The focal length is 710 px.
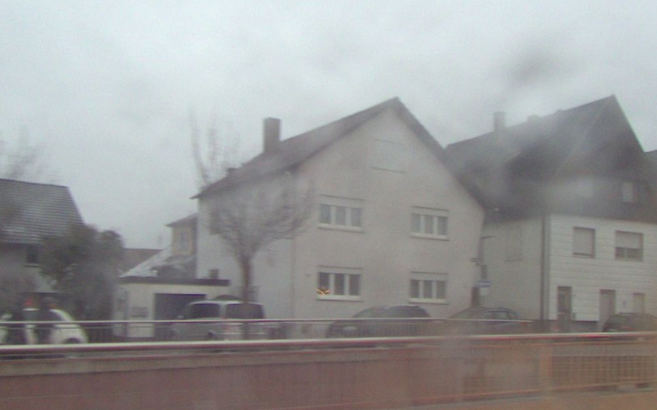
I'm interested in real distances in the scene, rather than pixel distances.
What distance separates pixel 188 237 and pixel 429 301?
1413 centimetres

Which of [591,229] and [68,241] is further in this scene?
[591,229]

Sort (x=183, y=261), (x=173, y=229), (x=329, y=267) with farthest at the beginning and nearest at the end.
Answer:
(x=173, y=229), (x=183, y=261), (x=329, y=267)

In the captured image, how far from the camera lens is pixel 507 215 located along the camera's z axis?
131 ft

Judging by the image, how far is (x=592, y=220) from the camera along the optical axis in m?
39.2

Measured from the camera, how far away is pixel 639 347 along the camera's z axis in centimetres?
875

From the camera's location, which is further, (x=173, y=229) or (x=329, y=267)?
(x=173, y=229)

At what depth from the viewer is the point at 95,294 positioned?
29.8 meters

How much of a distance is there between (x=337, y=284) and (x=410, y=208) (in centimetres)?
506

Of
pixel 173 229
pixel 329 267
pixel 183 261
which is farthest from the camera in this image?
pixel 173 229

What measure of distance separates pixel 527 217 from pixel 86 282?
74.8 feet

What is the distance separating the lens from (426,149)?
32.6 meters

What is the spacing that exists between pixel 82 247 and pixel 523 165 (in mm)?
24296

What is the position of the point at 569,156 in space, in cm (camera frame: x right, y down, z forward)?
(1237, -228, 3835)

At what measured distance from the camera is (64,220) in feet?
98.4

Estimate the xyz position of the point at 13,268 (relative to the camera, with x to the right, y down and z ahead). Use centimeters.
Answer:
(-1453, 277, 3173)

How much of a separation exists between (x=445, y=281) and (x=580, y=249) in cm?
1032

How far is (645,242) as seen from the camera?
41.1 m

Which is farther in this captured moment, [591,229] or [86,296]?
[591,229]

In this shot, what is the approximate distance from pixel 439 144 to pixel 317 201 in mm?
6628

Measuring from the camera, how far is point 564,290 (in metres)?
38.1

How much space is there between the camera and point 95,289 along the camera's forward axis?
1182 inches

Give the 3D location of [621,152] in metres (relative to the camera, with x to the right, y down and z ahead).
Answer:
(15.76, -2.59, 40.40)
